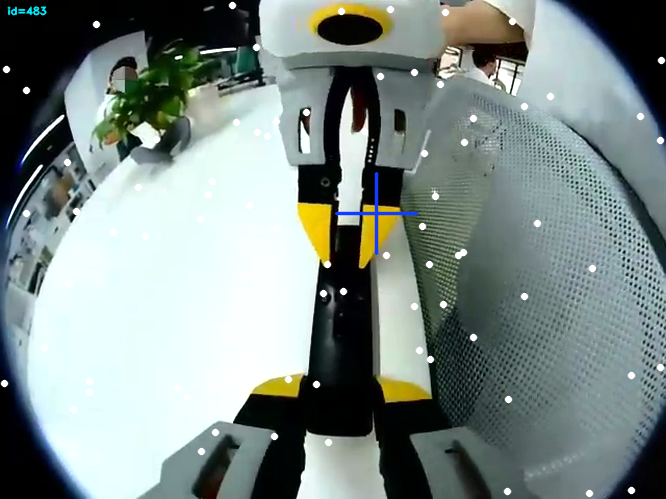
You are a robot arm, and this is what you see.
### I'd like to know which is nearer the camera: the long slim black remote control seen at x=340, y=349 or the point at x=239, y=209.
the long slim black remote control seen at x=340, y=349

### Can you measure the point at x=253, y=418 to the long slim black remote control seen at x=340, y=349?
~7 centimetres

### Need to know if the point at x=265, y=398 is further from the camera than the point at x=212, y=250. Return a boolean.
false

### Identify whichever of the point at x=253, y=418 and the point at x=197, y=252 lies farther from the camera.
the point at x=197, y=252

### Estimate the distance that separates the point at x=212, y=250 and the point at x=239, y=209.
~6 centimetres

